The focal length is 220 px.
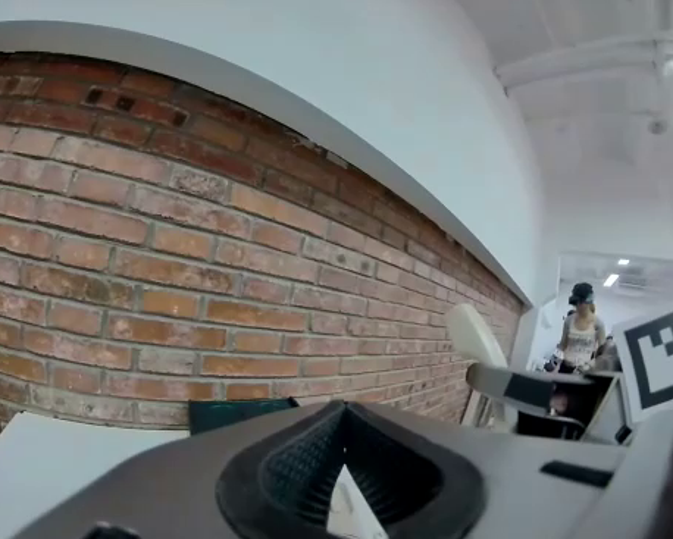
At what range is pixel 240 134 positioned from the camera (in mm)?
423

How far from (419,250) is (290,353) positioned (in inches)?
22.42

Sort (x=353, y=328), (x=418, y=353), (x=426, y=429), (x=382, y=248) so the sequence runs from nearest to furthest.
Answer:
1. (x=426, y=429)
2. (x=353, y=328)
3. (x=382, y=248)
4. (x=418, y=353)

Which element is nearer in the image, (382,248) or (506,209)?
(382,248)

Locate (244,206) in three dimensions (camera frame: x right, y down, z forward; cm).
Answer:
(-19.0, -13.3, 44.1)

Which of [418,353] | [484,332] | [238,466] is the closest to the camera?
[238,466]

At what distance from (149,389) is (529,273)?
2.328m

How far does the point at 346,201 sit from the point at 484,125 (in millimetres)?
822

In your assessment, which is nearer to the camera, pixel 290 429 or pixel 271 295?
pixel 290 429

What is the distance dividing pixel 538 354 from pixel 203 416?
3495mm

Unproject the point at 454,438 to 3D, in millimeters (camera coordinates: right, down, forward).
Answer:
(42, 60, 60)

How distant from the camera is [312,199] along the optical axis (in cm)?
52.8

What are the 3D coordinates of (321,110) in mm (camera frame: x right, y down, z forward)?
(-30, -293, 367)

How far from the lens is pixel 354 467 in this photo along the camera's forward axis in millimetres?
82

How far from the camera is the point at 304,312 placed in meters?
0.528

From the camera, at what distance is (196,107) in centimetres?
36.5

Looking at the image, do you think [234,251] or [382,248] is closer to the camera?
[234,251]

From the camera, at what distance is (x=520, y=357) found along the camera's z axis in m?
1.922

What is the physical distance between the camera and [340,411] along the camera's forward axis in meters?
0.091

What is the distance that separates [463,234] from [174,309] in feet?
2.979

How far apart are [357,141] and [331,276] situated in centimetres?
32.2

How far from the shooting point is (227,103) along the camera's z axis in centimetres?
39.9

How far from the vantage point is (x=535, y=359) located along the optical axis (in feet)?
6.744
